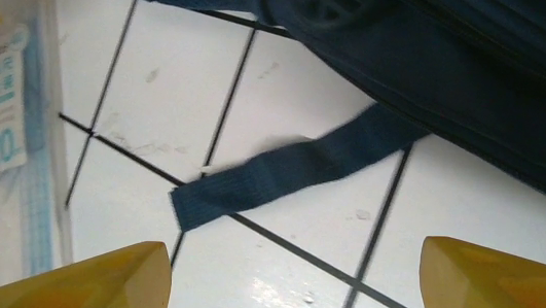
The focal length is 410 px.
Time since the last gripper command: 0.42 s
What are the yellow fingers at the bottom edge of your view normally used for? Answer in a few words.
Gripping and holding objects
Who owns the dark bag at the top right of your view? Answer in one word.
Unknown
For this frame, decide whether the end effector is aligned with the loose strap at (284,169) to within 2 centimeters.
no
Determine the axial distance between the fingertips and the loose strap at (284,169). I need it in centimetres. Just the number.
9.9
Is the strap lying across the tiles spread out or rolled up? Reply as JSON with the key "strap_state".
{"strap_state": "spread out"}
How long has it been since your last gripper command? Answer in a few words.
0.42 seconds
